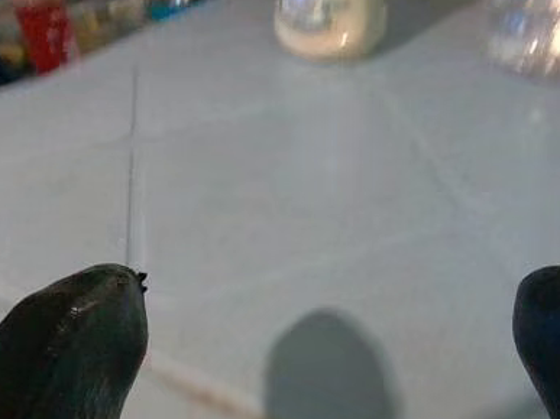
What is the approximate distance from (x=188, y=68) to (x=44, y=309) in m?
0.267

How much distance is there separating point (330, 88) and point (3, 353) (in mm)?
241

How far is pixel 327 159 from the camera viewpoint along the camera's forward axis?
0.232m

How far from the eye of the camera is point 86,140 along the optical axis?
262 mm

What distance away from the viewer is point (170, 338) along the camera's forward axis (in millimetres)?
157

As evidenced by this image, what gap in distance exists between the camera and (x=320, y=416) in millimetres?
134

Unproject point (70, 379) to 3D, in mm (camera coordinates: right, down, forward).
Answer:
(-25, 20, 70)

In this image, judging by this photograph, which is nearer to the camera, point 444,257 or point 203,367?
point 203,367

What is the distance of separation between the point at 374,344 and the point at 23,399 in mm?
103

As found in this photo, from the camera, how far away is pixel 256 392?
141 millimetres

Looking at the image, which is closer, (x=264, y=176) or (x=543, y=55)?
(x=264, y=176)

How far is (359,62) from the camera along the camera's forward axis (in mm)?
315

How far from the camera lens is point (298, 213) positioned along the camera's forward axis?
20.2 cm

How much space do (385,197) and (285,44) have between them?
5.91 inches

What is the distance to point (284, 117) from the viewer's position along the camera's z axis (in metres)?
0.267

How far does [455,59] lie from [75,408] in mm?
284

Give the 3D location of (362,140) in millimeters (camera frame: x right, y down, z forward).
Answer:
(34, -28, 243)

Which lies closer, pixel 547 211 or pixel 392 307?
pixel 392 307

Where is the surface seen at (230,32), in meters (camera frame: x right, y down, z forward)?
(-0.030, -0.107, 0.372)

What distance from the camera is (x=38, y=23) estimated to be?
0.949 m

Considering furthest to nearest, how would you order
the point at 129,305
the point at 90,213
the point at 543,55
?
the point at 543,55 > the point at 90,213 > the point at 129,305

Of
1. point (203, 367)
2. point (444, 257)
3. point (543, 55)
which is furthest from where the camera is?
point (543, 55)

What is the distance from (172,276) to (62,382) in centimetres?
11.1
